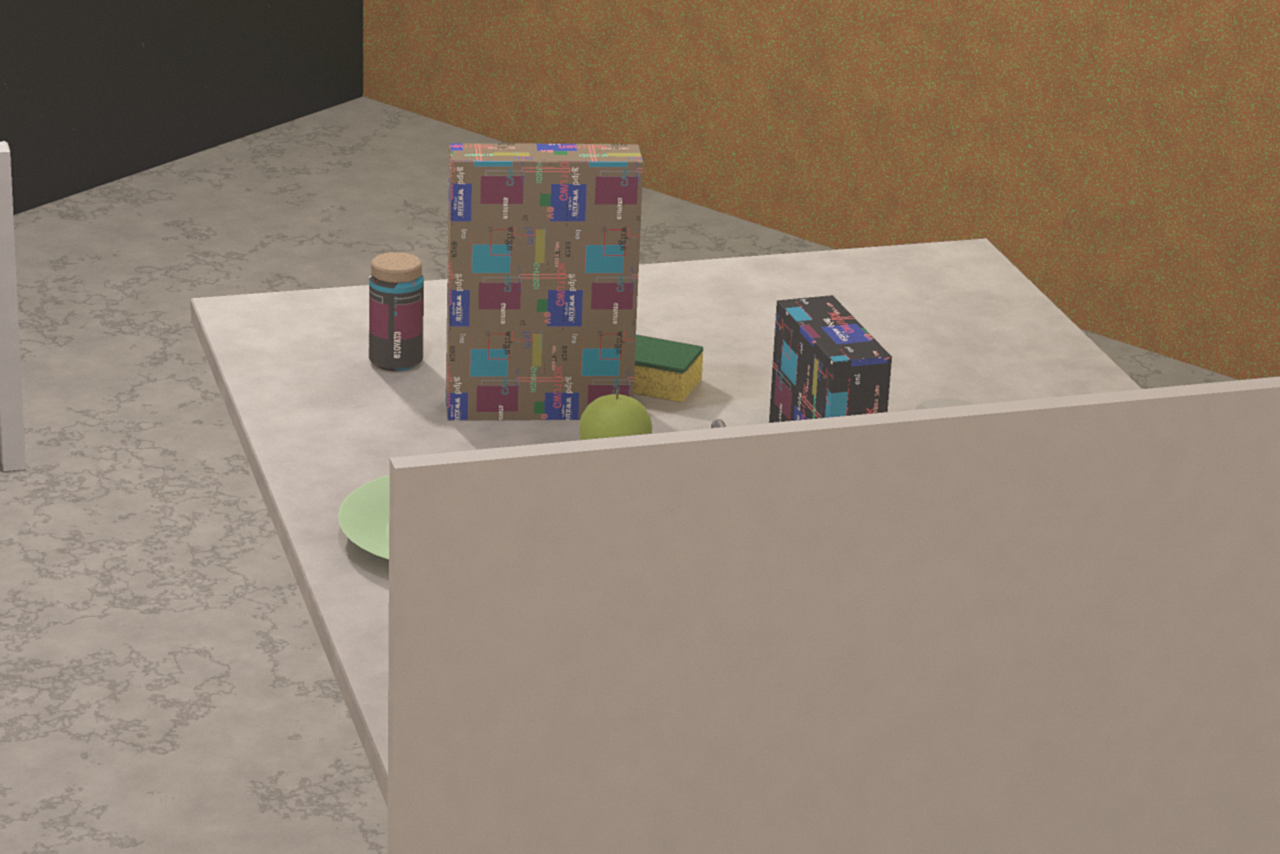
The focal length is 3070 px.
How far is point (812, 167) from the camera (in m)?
5.83
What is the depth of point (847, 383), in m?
2.98
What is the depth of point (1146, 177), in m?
5.36
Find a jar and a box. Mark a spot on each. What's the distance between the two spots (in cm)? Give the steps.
Jar: pixel (396, 311), depth ≈ 338.3 cm
Box: pixel (541, 278), depth ≈ 324.9 cm
Difference across the image ≈ 16.7 cm
Depth difference = 338.3 − 324.9 = 13.4 cm
Total distance = √(difference across the image² + depth difference²) = √(16.7² + 13.4²) = 21.4 cm
